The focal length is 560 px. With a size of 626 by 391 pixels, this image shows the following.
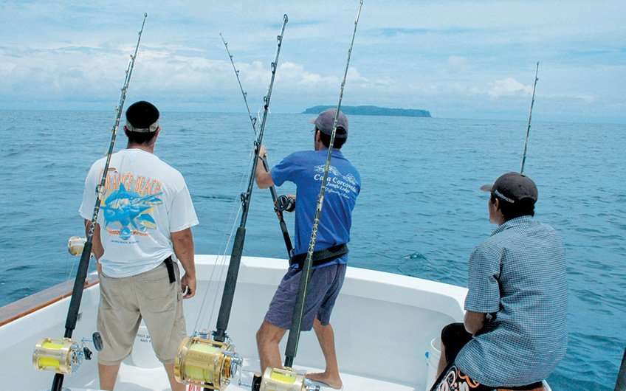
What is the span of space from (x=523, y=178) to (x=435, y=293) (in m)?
1.15

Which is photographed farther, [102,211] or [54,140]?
[54,140]

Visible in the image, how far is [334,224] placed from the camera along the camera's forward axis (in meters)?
2.28

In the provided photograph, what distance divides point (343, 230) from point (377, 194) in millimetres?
10601

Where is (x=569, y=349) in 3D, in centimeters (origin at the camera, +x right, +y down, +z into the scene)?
(219, 131, 476)

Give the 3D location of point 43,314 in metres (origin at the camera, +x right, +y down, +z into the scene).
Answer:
(-1.12, 0.50, 2.31)

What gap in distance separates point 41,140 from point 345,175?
19075mm

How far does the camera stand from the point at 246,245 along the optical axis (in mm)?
7922

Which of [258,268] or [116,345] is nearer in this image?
[116,345]

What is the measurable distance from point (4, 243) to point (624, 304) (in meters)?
7.54

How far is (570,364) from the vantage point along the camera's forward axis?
14.5ft

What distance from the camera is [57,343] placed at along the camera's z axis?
1591mm

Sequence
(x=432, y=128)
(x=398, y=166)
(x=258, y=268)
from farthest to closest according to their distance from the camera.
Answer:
(x=432, y=128), (x=398, y=166), (x=258, y=268)

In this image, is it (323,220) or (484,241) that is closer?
(484,241)

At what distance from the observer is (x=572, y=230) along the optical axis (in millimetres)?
9445

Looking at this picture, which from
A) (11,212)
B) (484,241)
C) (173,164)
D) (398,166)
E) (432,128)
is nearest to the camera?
(484,241)

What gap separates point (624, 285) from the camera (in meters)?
6.60

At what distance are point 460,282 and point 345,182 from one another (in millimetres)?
5032

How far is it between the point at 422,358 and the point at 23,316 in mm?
1821

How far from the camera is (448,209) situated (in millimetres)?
11484

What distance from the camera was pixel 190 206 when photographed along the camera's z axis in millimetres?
2027

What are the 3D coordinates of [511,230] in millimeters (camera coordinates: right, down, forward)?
(585, 103, 1637)

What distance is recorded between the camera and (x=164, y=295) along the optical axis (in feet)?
6.82
